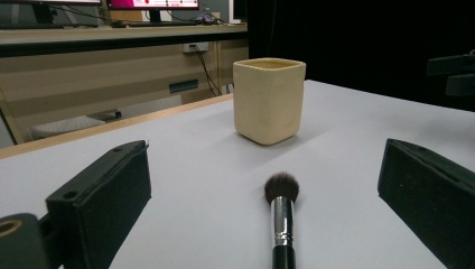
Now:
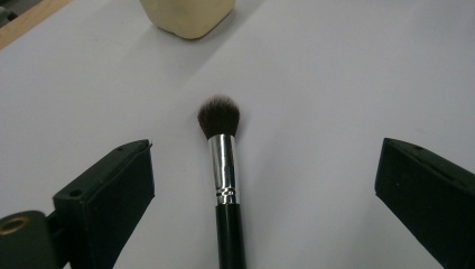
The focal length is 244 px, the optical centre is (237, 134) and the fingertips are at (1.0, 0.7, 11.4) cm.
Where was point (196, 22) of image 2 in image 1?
[270, 133]
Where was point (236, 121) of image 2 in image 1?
[296, 193]
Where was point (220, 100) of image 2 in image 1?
[286, 174]
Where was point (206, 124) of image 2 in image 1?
[272, 189]
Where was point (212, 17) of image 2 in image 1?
[281, 133]
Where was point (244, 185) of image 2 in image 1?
[299, 239]
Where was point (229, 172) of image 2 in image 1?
[288, 223]
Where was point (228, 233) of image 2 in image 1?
[286, 267]
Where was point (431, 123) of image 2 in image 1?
out of view
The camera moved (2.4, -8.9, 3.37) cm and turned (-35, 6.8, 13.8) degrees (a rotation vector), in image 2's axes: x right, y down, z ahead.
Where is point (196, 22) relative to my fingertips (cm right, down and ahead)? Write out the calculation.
Match in image 1: (270, 133)
Lens distortion: small
Without the rotation = (270, 133) rotated by (35, -6.8, -13.8) degrees = (222, -43)
Disparity in y = -43 - 22 = -65 px
Pixels from centre = -43 - 134 = -177 px
Depth = (focal length · move down - pixels from centre · move ahead) / disparity = (244 · (-8.9) - (-177) · 3.37) / (-65) = (-2171.6 - (-596.49)) / (-65) = -1575.11 / (-65) = 24.2 cm
Right of the camera = (x - centre x) · depth / focal length = (196 - 237) · 24.2 / 244 = -4.1 cm
Down from the camera = (y - centre y) · depth / focal length = (22 - 134) · 24.2 / 244 = -11.1 cm
Offset = (right, down, depth) - fingertips = (-4.1, -11.1, 24.2) - (1.0, 0.7, 11.4) = (-5.1, -11.8, 12.8) cm
Between the fingers? no
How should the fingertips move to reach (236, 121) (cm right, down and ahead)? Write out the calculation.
Match in image 1: (296, 193)
Lens distortion: small
Without the rotation = (296, 193) rotated by (35, -6.8, -13.8) degrees = (262, 27)
Disparity in y = 27 - 121 = -94 px
Pixels from centre = 27 - 134 = -107 px
Depth = (focal length · move down - pixels from centre · move ahead) / disparity = (244 · (-8.9) - (-107) · 3.37) / (-94) = (-2171.6 - (-360.59)) / (-94) = -1811.01 / (-94) = 19.3 cm
Right of the camera = (x - centre x) · depth / focal length = (236 - 237) · 19.3 / 244 = -0.1 cm
Down from the camera = (y - centre y) · depth / focal length = (121 - 134) · 19.3 / 244 = -1.0 cm
Offset = (right, down, depth) - fingertips = (-0.1, -1.0, 19.3) - (1.0, 0.7, 11.4) = (-1.1, -1.7, 7.9) cm
Between the fingers? no
